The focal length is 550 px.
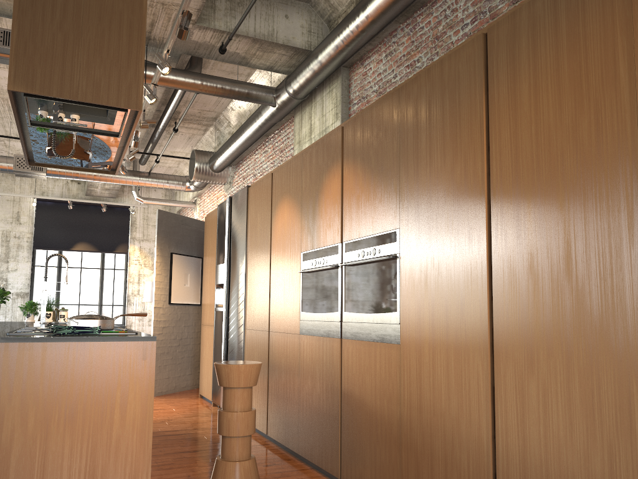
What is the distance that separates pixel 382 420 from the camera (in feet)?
12.8

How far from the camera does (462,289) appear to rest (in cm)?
318

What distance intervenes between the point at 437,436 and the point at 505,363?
29.9 inches

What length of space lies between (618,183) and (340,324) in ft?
8.68

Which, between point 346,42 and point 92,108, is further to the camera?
point 346,42

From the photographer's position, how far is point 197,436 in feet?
20.4

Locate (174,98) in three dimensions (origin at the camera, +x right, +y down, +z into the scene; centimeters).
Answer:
(-241, -264, 922)

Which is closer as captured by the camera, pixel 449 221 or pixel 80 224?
pixel 449 221

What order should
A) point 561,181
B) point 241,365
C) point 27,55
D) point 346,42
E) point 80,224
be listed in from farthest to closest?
point 80,224, point 346,42, point 241,365, point 27,55, point 561,181

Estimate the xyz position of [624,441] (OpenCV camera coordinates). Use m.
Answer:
(1.23, 0.74, 2.23)

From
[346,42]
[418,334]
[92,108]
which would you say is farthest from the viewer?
[346,42]

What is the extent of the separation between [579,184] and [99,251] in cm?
1510

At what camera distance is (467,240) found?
3165mm

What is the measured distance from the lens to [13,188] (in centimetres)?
1500

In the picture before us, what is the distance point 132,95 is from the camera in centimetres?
308

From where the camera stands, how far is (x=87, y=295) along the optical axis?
15.6m

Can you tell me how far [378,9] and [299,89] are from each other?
2.00 metres

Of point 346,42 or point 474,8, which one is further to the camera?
point 346,42

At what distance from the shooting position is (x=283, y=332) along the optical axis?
18.8 ft

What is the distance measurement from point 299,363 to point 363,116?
2.39 meters

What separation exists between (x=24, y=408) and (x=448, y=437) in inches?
89.5

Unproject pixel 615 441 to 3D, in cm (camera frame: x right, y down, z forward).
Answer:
(121, 75, 226)

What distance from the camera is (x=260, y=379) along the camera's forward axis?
632 cm
